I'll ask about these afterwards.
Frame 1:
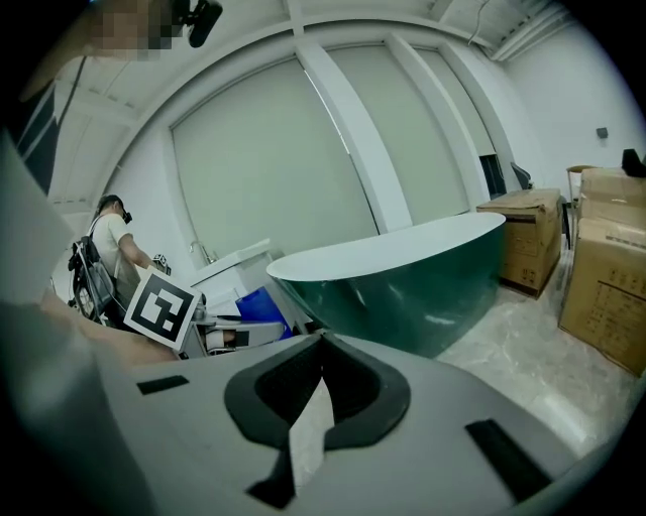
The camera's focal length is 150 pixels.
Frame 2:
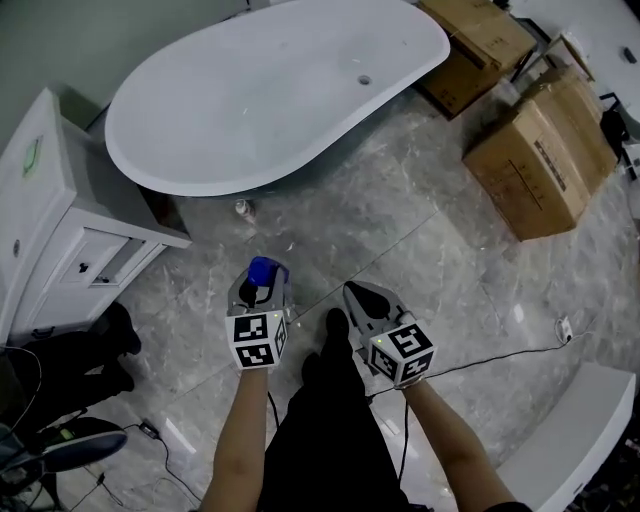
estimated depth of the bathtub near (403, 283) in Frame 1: 14 inches.
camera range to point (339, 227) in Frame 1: 46 inches.
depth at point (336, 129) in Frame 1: 39 inches.
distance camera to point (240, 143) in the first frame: 40 inches.
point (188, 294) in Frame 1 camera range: 5 inches.
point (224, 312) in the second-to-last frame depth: 25 inches.
